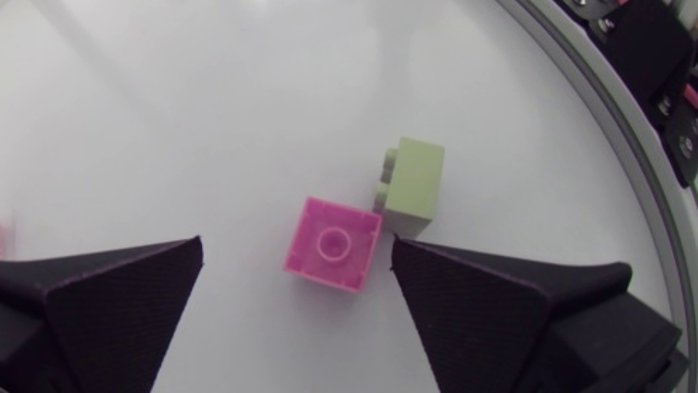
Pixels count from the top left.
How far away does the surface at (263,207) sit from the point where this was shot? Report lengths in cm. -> About 15.0 cm.
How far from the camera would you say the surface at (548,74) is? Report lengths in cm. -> About 17.7 cm.
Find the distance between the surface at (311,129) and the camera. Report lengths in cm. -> About 16.3 cm.
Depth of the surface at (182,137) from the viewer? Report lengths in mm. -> About 162 mm.
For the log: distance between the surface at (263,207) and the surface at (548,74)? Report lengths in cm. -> About 20.1 cm.
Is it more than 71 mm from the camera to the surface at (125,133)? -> Yes.
